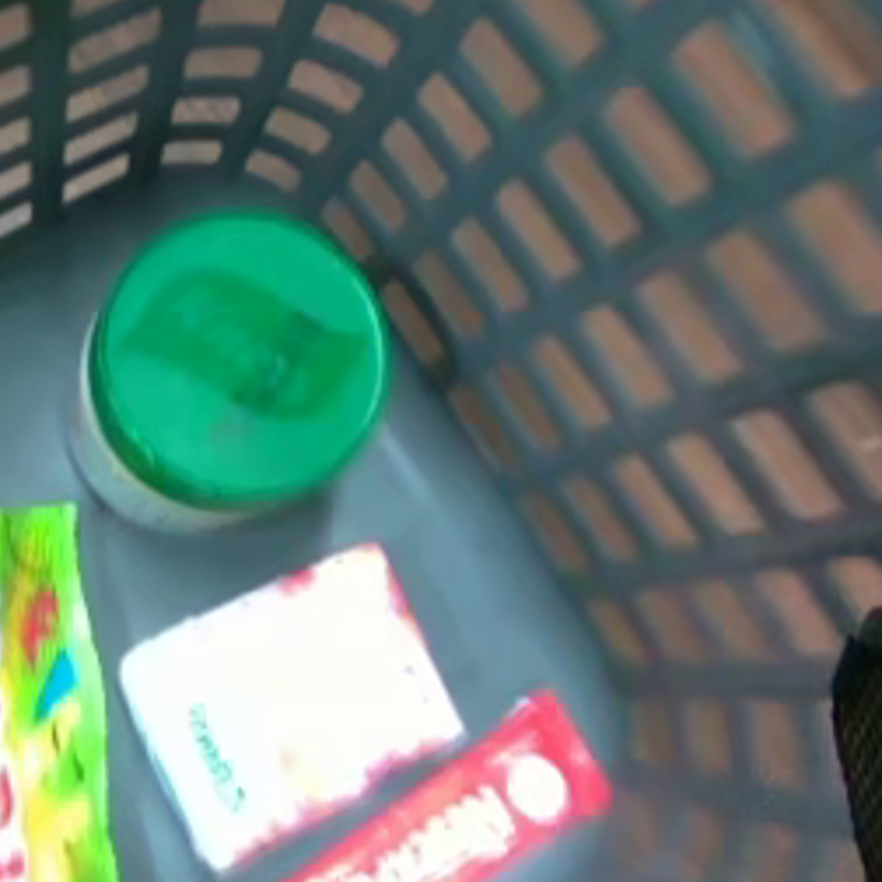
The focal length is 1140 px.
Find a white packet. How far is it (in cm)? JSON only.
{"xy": [285, 687], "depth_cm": 29.0}
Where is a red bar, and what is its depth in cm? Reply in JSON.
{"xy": [470, 813], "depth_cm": 30.3}
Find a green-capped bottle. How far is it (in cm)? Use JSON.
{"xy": [232, 355], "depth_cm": 25.3}
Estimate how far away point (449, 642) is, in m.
0.32
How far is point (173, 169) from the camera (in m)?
0.33
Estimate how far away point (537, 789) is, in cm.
31.1
